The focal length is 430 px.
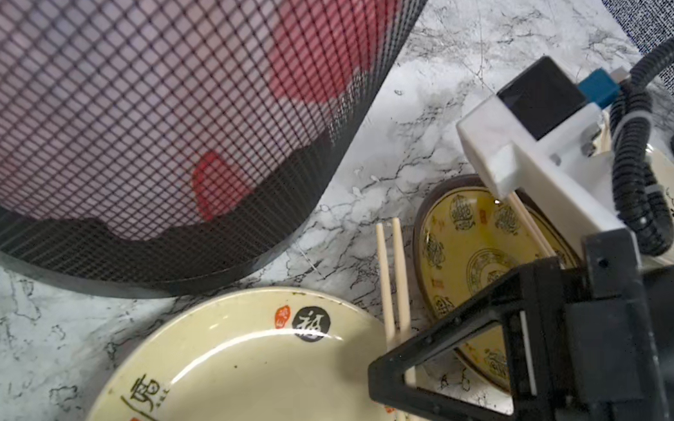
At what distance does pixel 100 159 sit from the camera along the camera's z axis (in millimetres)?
137

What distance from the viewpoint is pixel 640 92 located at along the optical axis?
15.8 cm

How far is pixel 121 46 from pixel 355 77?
0.220 ft

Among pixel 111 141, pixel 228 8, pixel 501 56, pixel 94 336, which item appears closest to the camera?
pixel 228 8

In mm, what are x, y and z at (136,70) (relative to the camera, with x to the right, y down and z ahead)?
(-45, -29, 112)

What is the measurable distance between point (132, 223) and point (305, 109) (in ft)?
0.245

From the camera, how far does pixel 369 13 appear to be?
0.127m

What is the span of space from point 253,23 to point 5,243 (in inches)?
4.94

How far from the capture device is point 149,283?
191 mm

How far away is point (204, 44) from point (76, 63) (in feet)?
0.102

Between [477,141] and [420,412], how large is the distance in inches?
3.81

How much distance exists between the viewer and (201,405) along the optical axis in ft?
0.573

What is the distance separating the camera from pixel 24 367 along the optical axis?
170mm

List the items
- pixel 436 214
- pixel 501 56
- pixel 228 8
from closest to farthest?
pixel 228 8 → pixel 436 214 → pixel 501 56

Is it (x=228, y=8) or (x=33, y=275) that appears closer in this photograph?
(x=228, y=8)

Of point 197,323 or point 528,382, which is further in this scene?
point 197,323

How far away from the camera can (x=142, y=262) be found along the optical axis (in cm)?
18.3

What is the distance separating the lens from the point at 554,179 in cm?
14.3

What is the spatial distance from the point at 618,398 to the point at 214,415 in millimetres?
148

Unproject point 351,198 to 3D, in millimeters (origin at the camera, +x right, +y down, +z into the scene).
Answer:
(10, -5, 267)

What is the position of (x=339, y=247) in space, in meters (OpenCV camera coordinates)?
(0.003, 0.021, 0.244)

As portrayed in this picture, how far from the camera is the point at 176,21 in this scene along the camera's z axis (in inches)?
4.20

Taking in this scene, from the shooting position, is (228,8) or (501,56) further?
(501,56)
